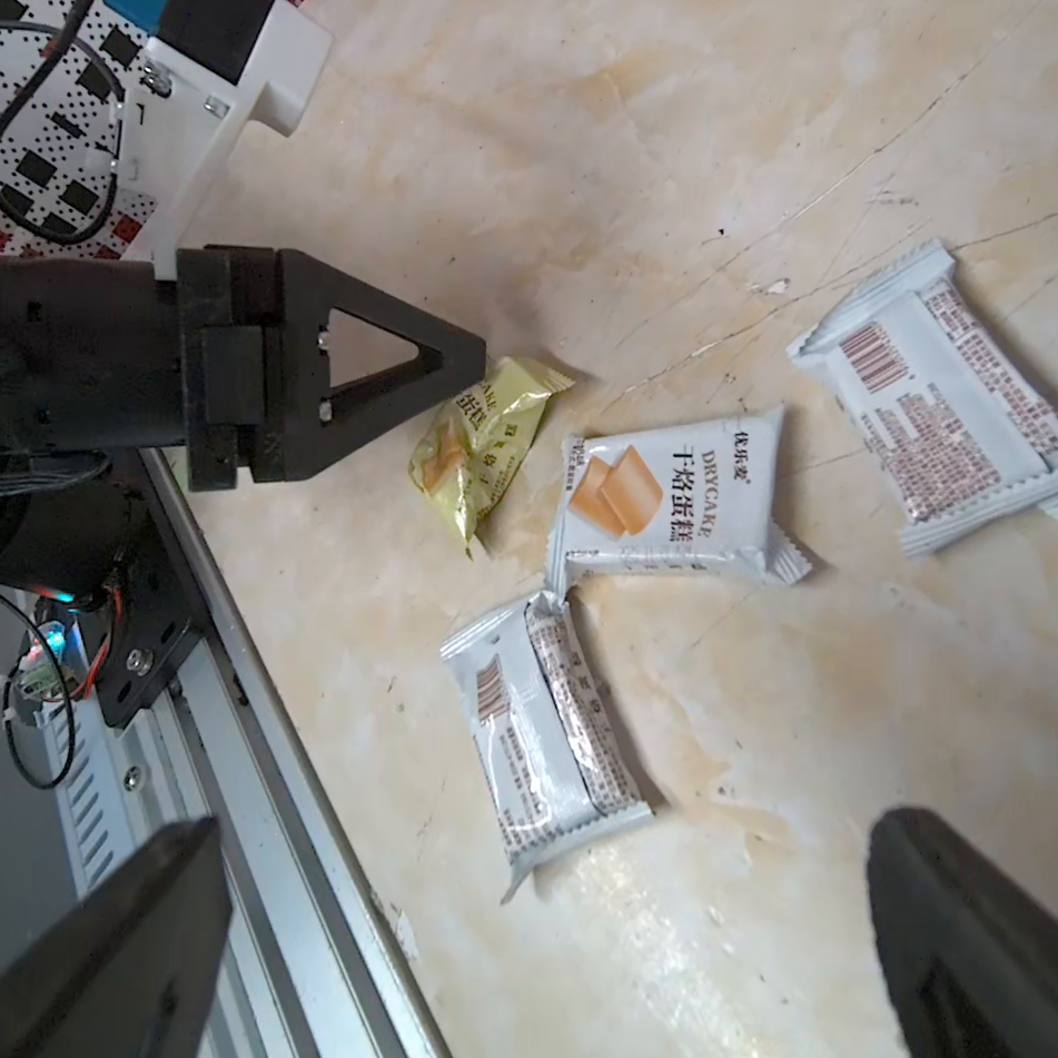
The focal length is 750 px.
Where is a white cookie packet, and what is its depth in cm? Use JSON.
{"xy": [971, 444], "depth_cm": 19.8}
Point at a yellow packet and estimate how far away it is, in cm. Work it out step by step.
Position in the image: (475, 444)
Edges: (437, 506), (529, 359)
Size in pixels = √((529 − 437)² + (506 − 359)²) = 173 px
True size ≈ 6.8 cm
Distance = focal length × true size ÷ size in pixels = 750 × 6.8 ÷ 173 = 29.5 cm
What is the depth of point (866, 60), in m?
0.28
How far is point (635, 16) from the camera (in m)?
0.36
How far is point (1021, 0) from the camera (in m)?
0.26
